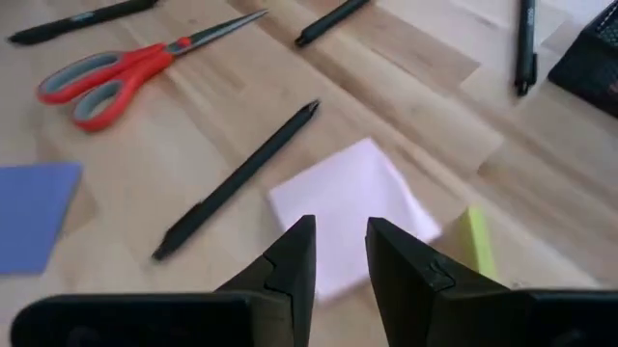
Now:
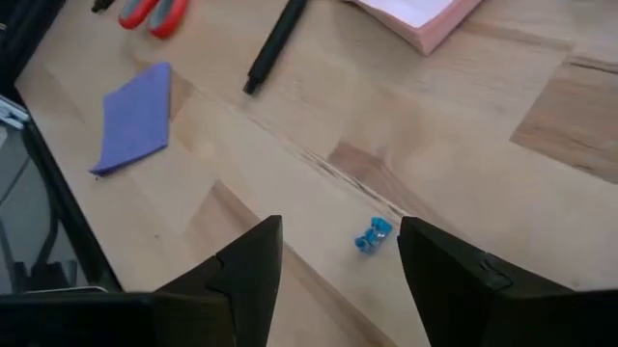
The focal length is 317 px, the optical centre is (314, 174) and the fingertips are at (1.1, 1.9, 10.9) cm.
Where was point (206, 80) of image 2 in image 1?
[116, 211]
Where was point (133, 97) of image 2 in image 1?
[21, 188]
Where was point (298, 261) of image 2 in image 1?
out of view
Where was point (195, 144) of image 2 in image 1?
[76, 281]
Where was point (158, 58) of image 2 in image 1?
[71, 151]
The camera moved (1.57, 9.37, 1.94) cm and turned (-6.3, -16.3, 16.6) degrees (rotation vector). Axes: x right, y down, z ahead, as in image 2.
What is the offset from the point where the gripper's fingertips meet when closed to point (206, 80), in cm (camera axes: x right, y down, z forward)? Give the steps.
Same point in image 1: (116, 211)
Lens distortion: small
Without the rotation = (116, 211) rotated by (6.3, 16.3, -16.6) degrees = (237, 210)
Shift in y = 210 - 80 = 130 px
Pixels from centre = 210 - 174 = 36 px
Depth = (focal length × move down - pixels from centre × move ahead) / shift = (317 × 9.37 - 36 × 1.94) / 130 = (2970.29 - 69.84) / 130 = 2900.45 / 130 = 22.3 cm
Right of the camera = (x - centre x) × depth / focal length = (206 - 314) × 22.3 / 317 = -7.6 cm
Down from the camera = (y - centre y) × depth / focal length = (80 - 174) × 22.3 / 317 = -6.6 cm
Offset = (right, down, depth) - fingertips = (-7.6, -6.6, 22.3) - (1.1, 1.9, 10.9) = (-8.7, -8.5, 11.4) cm
If I closed now, would that point be between the fingertips? no
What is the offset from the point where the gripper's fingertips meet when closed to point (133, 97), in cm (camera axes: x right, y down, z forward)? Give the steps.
Same point in image 1: (21, 188)
Lens distortion: small
Without the rotation = (21, 188) rotated by (6.3, 16.3, -16.6) degrees = (165, 210)
Shift in y = 210 - 97 = 113 px
Pixels from centre = 210 - 174 = 36 px
Depth = (focal length × move down - pixels from centre × move ahead) / shift = (317 × 9.37 - 36 × 1.94) / 113 = (2970.29 - 69.84) / 113 = 2900.45 / 113 = 25.7 cm
Right of the camera ≈ -14.9 cm
Down from the camera ≈ -6.3 cm
Offset = (right, down, depth) - fingertips = (-14.9, -6.3, 25.7) - (1.1, 1.9, 10.9) = (-16.0, -8.2, 14.8) cm
If I closed now, would that point be between the fingertips? no
